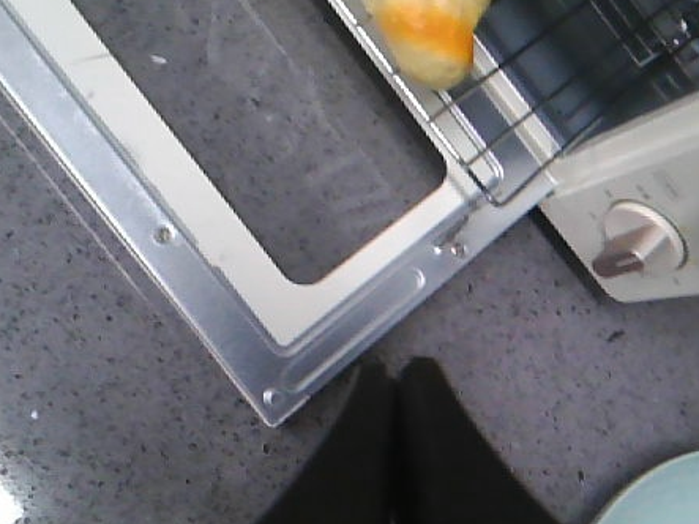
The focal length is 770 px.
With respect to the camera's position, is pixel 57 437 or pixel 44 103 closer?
pixel 44 103

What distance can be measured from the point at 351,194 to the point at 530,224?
0.10 m

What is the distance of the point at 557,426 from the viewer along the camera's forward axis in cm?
37.2

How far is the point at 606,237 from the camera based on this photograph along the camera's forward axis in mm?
324

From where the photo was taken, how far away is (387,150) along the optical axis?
36.5 cm

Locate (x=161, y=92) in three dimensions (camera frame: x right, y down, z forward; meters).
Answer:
(-0.080, -0.073, 0.334)

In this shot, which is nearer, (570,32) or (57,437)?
(57,437)

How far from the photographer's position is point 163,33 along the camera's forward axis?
1.109ft

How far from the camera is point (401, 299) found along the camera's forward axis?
0.32m

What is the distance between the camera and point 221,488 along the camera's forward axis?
12.65 inches

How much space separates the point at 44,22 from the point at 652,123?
0.23m

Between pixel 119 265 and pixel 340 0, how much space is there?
137mm

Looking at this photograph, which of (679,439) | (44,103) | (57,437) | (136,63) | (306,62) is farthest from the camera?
(679,439)

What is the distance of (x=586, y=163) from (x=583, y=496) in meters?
0.16

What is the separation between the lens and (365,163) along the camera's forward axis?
0.36 meters

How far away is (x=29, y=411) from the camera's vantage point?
0.30 metres

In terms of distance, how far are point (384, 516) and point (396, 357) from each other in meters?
0.28

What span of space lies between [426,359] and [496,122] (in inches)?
9.46

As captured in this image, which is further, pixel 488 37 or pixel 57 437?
pixel 488 37

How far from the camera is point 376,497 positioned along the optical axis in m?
0.08

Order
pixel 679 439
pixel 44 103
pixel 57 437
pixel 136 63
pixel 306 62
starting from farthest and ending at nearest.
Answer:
pixel 679 439 > pixel 306 62 > pixel 136 63 > pixel 57 437 > pixel 44 103

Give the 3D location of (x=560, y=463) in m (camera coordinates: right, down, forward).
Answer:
(0.101, 0.095, 0.369)

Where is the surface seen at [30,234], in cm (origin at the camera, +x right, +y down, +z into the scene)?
(-12.3, -1.1, 31.2)
